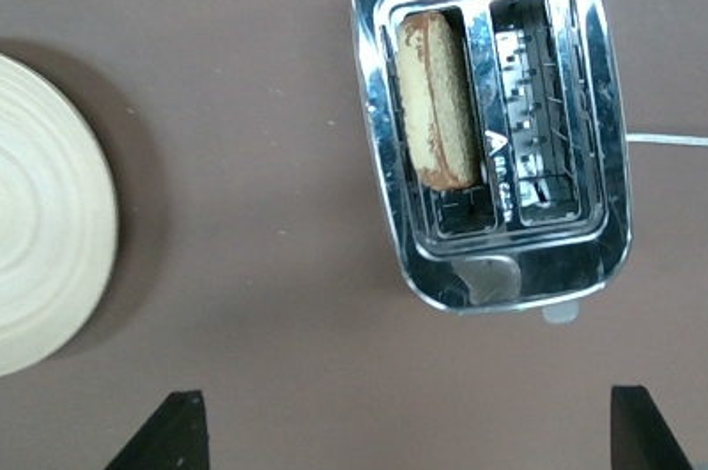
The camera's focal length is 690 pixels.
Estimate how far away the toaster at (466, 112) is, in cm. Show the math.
Real size ≈ 15.4 cm
Opposite edges: (368, 130), (617, 87)
Size in pixels = sqrt((617 - 368)^2 + (130 - 87)^2) = 253 px
Depth = focal length * real size / size in pixels = 690 * 15.4 / 253 = 42.0 cm
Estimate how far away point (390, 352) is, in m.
0.629
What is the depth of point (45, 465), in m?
0.660
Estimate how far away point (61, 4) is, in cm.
60.3
